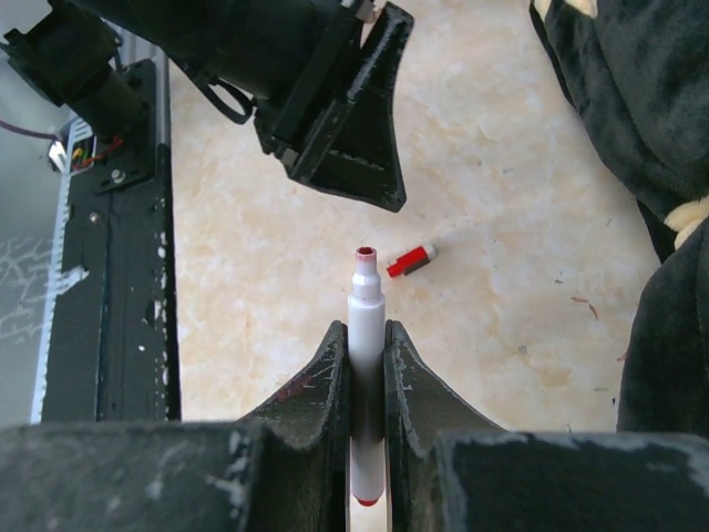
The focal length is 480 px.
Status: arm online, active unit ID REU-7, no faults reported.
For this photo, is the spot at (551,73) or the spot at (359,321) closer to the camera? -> The spot at (359,321)
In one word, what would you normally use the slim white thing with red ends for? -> Writing
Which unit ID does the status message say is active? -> The active unit ID is REU-7.
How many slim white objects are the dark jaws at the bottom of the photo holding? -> The jaws are holding one slim white object.
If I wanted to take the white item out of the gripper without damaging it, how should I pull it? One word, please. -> Gently
